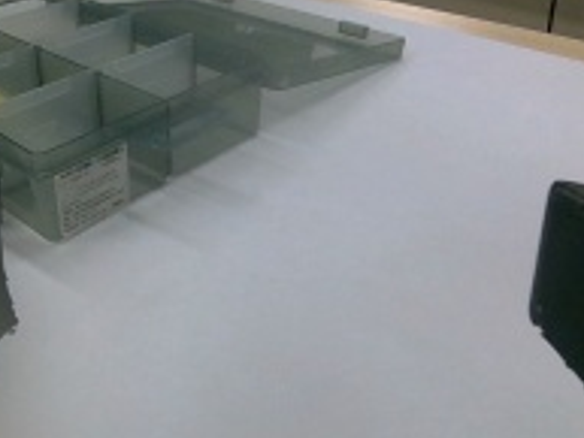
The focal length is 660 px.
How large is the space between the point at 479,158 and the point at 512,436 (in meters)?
0.157

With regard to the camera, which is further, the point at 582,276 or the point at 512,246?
the point at 512,246

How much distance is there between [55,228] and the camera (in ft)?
0.787

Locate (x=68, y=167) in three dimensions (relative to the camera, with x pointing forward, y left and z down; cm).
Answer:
(23.0, 8.1, -1.8)

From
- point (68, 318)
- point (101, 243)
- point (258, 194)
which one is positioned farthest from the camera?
point (258, 194)

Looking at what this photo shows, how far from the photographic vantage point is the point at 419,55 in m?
0.424

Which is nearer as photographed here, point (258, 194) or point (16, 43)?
point (258, 194)

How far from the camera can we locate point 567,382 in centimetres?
21.0

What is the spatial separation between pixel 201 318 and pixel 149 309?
0.059ft

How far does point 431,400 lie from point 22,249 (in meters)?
0.153

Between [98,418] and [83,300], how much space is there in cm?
5.0

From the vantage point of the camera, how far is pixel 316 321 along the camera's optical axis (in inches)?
8.76

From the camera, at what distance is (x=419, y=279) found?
24.4 centimetres

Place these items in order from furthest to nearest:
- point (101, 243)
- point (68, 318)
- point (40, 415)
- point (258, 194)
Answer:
point (258, 194) → point (101, 243) → point (68, 318) → point (40, 415)

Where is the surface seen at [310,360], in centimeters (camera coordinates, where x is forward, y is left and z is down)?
(20.8, -0.5, 4.3)

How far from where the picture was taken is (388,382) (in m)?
0.204

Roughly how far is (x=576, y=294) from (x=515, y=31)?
48.1 centimetres

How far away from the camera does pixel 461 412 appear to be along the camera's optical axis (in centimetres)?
19.7

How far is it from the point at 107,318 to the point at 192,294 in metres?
0.030

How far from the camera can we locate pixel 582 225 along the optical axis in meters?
0.091

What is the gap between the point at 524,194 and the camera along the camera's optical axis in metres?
0.295

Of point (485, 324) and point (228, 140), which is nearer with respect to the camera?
point (485, 324)

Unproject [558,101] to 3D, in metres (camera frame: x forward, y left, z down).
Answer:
(0.374, -0.143, -0.065)
